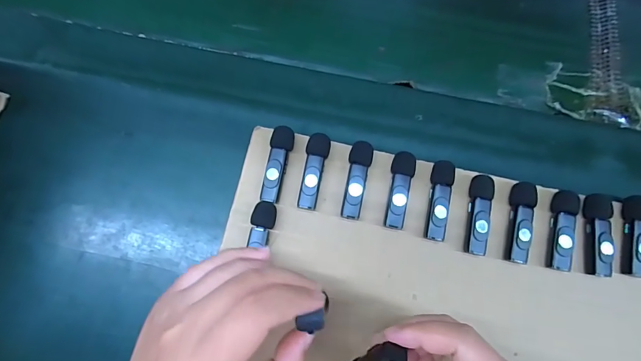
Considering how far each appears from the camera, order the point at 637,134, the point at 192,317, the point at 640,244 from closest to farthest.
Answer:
the point at 192,317
the point at 640,244
the point at 637,134

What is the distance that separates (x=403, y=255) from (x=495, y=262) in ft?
0.238

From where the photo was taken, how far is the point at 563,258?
0.287 meters

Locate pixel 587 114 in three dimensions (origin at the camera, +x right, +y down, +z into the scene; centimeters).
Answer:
(25.8, -6.4, 34.8)

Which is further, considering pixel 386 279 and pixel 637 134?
pixel 637 134

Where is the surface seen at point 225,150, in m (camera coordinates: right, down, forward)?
(-0.083, -0.026, 0.308)

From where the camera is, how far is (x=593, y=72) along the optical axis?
357 mm

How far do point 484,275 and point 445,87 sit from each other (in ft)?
0.574

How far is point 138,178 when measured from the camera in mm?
305

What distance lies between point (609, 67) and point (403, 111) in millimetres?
220

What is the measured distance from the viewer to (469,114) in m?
0.328

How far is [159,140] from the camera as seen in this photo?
311 millimetres

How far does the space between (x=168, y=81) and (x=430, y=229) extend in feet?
0.877

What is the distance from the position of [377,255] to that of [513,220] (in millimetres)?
114

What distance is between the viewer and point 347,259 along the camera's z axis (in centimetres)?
29.1

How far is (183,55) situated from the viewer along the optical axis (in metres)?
0.340

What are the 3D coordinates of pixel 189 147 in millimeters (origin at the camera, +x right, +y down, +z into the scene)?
(-116, -29, 311)

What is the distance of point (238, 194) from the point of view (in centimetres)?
29.8

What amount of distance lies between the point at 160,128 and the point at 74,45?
0.122 metres

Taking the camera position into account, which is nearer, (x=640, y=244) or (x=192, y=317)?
(x=192, y=317)

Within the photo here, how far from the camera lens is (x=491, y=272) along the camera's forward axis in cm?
29.1

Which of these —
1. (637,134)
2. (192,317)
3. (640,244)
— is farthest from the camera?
(637,134)

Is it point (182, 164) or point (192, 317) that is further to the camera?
point (182, 164)
